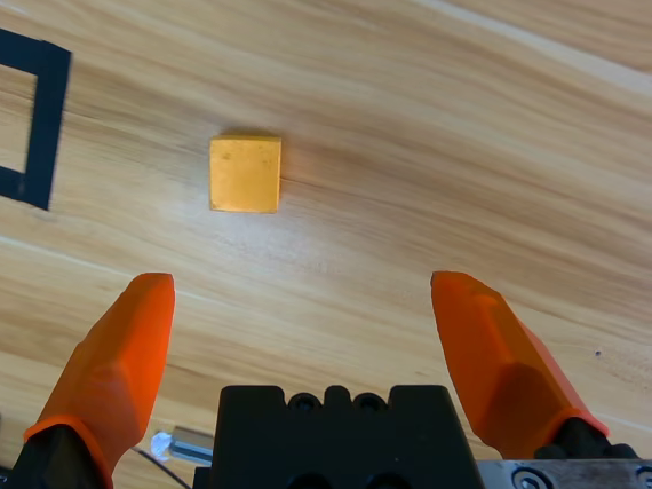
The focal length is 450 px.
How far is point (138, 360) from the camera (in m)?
0.108
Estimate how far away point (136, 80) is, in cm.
27.1
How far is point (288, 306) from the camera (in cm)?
31.6
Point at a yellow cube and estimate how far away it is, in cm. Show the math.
Position in the image: (244, 162)
Endpoints: (243, 211), (245, 136)
Size in pixels = sqrt((245 - 243)**2 + (211 - 136)**2) = 75 px
Actual size ~ 4.1 cm
Distance = focal length * actual size / size in pixels = 450 * 4.1 / 75 = 24.6 cm
